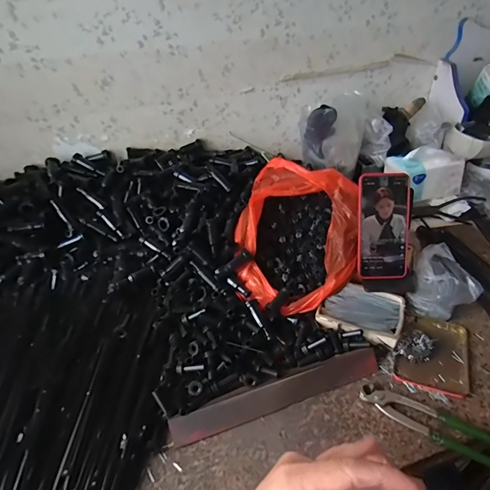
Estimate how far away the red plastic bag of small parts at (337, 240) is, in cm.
58.7
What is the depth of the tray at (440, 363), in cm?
52.2
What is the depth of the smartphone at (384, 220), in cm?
55.2
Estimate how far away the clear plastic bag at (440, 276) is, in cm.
58.8
